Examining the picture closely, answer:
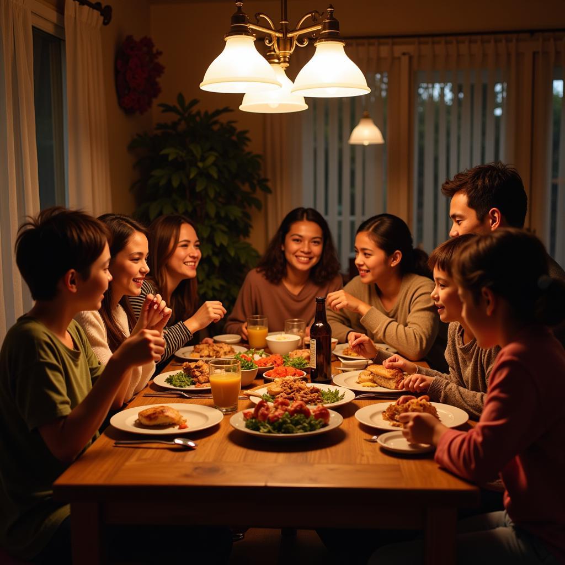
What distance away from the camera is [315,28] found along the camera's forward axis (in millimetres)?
2133

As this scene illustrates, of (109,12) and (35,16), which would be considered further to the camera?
(109,12)

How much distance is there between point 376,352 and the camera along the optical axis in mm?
2291

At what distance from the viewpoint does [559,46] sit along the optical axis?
463 cm

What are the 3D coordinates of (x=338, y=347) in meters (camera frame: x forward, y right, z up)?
(2.65, 0.24, -0.28)

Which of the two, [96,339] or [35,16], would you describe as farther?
[35,16]

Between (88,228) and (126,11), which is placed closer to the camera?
(88,228)

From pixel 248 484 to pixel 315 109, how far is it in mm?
4077

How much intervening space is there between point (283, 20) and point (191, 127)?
2.20 m

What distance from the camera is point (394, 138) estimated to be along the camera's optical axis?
488cm

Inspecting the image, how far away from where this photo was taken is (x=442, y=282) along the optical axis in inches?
73.5

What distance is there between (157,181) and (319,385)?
2656 mm

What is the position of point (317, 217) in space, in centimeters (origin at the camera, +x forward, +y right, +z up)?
(332, 19, 35)

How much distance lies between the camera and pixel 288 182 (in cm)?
496

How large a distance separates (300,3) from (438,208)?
74.8 inches

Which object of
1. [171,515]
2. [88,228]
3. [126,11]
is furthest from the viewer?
[126,11]

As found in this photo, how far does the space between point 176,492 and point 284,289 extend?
6.92 feet

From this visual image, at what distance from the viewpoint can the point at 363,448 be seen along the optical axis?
1.52m

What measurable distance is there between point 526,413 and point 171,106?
3614 millimetres

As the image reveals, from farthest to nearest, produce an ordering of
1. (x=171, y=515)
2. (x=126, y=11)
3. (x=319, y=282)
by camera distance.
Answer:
(x=126, y=11) > (x=319, y=282) > (x=171, y=515)

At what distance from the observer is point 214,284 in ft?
14.1

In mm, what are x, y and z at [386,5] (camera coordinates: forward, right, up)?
(4707, 786, 2096)

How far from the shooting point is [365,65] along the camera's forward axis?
15.6 feet
